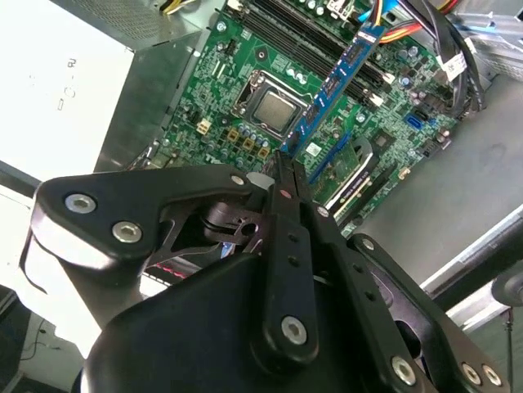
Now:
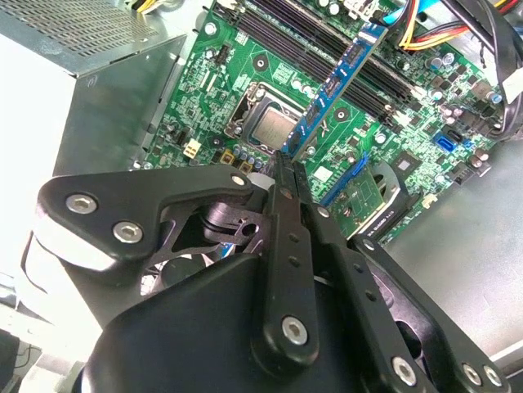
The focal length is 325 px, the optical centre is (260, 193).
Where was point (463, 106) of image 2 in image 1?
[428, 90]
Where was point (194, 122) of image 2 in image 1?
[205, 104]
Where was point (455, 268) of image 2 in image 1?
[421, 223]
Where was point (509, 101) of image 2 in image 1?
[450, 79]
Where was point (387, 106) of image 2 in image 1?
[365, 90]
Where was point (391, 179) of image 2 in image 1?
[366, 148]
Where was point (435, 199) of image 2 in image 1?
[408, 171]
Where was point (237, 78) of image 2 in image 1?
[242, 67]
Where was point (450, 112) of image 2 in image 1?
[416, 95]
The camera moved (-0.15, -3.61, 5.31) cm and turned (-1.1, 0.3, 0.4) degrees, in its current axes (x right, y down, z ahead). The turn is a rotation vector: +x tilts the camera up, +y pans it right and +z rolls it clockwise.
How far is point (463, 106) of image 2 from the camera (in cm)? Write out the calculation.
Match in image 1: (428, 90)
Lens distortion: small
Corrected for the turn = (428, 90) rotated by (1.1, -0.3, -0.4) degrees = (426, 82)
Parallax in x = 426 − 463 = -37 px
Pixels from centre = 426 − 260 = 166 px
Depth = (focal length × move right − pixels from centre × move ahead) / parallax = (325 × (-0.15) − 166 × 5.31) / (-37) = (-48.75 − 881.46) / (-37) = -930.21 / (-37) = 25.1 cm
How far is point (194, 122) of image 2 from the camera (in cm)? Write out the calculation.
Match in image 1: (205, 104)
Lens distortion: small
Corrected for the turn = (205, 104) rotated by (1.1, -0.3, -0.4) degrees = (202, 98)
Parallax in y = 98 − 122 = -24 px
Pixels from centre = 98 − 193 = -95 px
Depth = (focal length × move down − pixels from centre × move ahead) / parallax = (325 × (-3.61) − (-95) × 5.31) / (-24) = (-1173.25 − (-504.45)) / (-24) = -668.8 / (-24) = 27.9 cm
